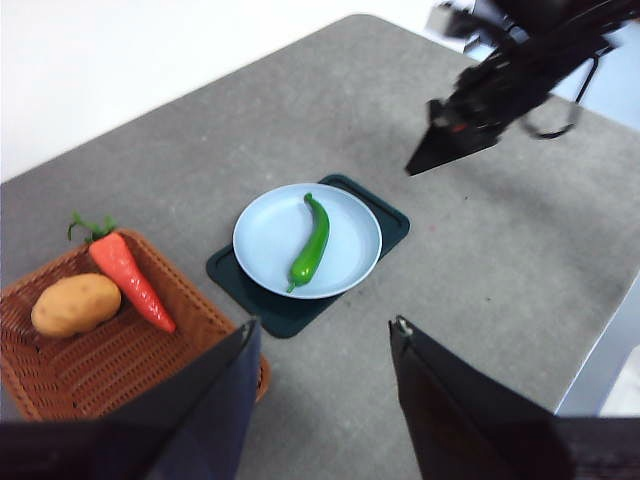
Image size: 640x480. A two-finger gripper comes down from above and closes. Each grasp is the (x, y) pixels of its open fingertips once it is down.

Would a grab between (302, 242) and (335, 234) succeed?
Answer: Yes

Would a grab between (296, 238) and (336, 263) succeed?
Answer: Yes

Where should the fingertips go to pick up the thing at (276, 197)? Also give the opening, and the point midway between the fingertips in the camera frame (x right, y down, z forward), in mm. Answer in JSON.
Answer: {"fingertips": [[300, 241], [336, 241]], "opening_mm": 50, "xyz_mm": [-12, 1, 643]}

